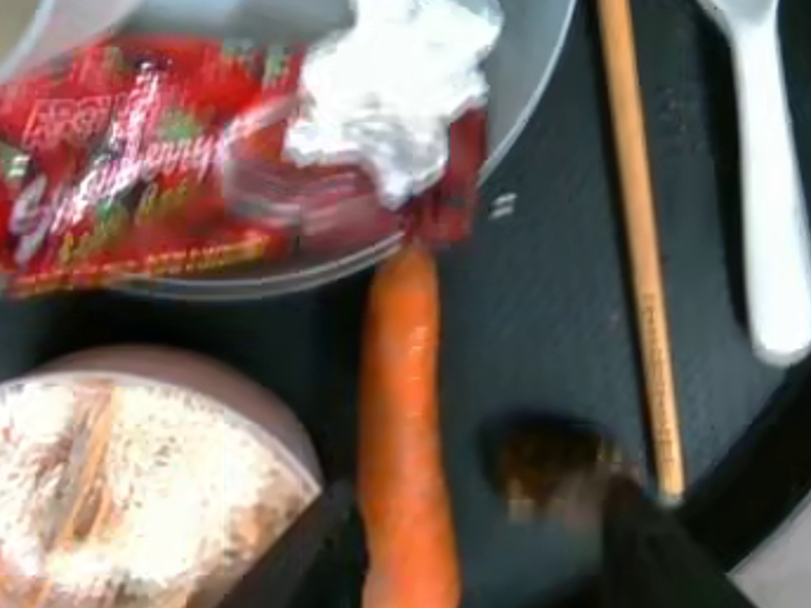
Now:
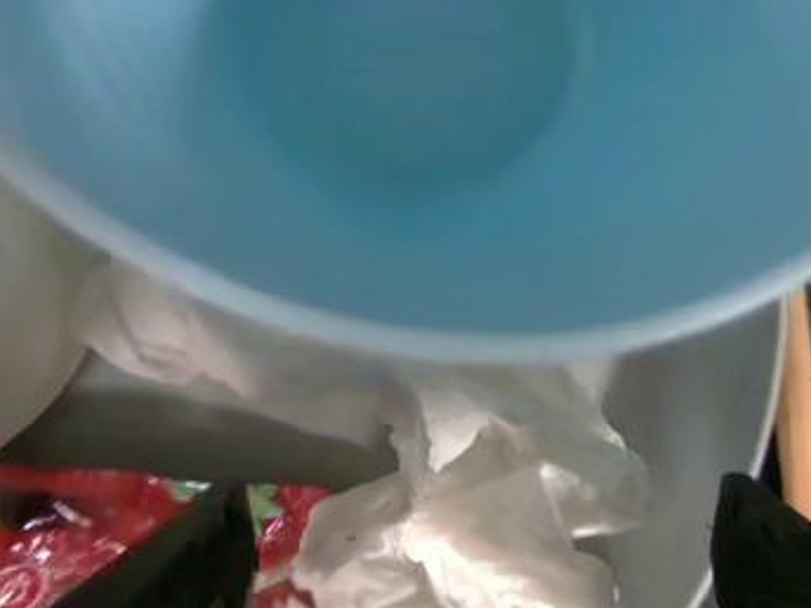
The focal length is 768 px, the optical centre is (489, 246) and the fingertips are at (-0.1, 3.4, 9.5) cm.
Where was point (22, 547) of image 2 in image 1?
[142, 80]
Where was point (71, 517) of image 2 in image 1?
[168, 62]
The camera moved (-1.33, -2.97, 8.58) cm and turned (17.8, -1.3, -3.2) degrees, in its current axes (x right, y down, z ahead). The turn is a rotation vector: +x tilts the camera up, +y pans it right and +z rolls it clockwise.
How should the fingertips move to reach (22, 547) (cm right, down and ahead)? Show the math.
Match in image 1: (142, 80)
Lens distortion: small
With the camera's turn undone = (142, 80) rotated by (-17.8, 1.3, 3.2) degrees = (173, 304)
Disparity in y = 304 - 547 = -243 px
Pixels from centre = 304 - 246 = 58 px
Depth = (focal length * move down - pixels from centre * move ahead) / disparity = (768 * (-2.97) - 58 * 8.58) / (-243) = (-2280.96 - 497.64) / (-243) = -2778.6 / (-243) = 11.4 cm
Right of the camera = (x - centre x) * depth / focal length = (22 - 489) * 11.4 / 768 = -6.9 cm
Down from the camera = (y - centre y) * depth / focal length = (547 - 246) * 11.4 / 768 = 4.5 cm
From the fingertips = (right, down, depth) - fingertips = (-6.9, 4.5, 11.4) - (-0.1, 3.4, 9.5) = (-6.8, 1.1, 1.9) cm
Between the fingers? no
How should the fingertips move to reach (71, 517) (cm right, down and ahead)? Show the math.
Match in image 1: (168, 62)
Lens distortion: small
With the camera's turn undone = (168, 62) rotated by (-17.8, 1.3, 3.2) degrees = (201, 288)
Disparity in y = 288 - 517 = -229 px
Pixels from centre = 288 - 246 = 42 px
Depth = (focal length * move down - pixels from centre * move ahead) / disparity = (768 * (-2.97) - 42 * 8.58) / (-229) = (-2280.96 - 360.36) / (-229) = -2641.32 / (-229) = 11.5 cm
Right of the camera = (x - centre x) * depth / focal length = (71 - 489) * 11.5 / 768 = -6.3 cm
Down from the camera = (y - centre y) * depth / focal length = (517 - 246) * 11.5 / 768 = 4.1 cm
From the fingertips = (right, down, depth) - fingertips = (-6.3, 4.1, 11.5) - (-0.1, 3.4, 9.5) = (-6.2, 0.7, 2.0) cm
Between the fingers? no
